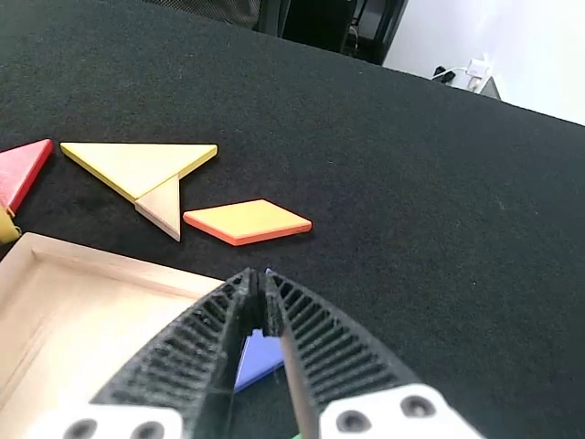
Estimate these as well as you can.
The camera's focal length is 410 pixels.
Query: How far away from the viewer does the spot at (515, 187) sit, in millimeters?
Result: 311mm.
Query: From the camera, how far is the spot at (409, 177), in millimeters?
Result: 298mm.
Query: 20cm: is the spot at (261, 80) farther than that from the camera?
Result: Yes.
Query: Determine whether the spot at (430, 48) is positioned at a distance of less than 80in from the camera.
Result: Yes.
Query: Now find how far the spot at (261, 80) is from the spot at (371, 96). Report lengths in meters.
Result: 0.096m.
